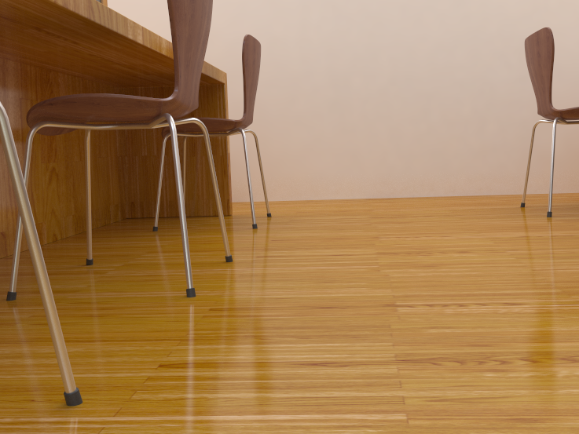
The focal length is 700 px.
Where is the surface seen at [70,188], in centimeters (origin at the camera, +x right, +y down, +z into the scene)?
(-76, -10, 244)

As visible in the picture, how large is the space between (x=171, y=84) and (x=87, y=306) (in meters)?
1.73

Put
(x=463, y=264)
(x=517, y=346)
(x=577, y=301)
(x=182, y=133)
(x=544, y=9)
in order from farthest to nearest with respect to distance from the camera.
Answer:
(x=544, y=9) → (x=182, y=133) → (x=463, y=264) → (x=577, y=301) → (x=517, y=346)

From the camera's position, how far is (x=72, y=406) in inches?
31.3

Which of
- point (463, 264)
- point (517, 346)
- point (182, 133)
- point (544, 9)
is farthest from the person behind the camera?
point (544, 9)

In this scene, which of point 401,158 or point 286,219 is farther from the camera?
point 401,158

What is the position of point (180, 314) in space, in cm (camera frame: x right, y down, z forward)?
(-19, 17, 122)

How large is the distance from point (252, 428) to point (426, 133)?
307 centimetres

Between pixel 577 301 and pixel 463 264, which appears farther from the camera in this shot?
pixel 463 264

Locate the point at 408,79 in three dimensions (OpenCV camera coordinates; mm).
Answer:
(618, -716, 3593)

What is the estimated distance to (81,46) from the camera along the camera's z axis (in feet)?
5.93

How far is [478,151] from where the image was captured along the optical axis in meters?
3.60

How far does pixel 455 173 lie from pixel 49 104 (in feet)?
8.56

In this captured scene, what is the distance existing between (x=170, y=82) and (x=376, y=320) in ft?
6.26

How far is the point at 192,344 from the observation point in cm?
102

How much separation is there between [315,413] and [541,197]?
9.54ft

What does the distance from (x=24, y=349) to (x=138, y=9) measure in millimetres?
2977

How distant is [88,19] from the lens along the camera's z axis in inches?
56.8

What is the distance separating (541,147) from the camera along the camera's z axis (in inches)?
140

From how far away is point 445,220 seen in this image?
2.50m

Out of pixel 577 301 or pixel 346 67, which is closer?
pixel 577 301

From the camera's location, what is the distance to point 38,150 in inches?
87.0

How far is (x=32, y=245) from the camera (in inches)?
29.6
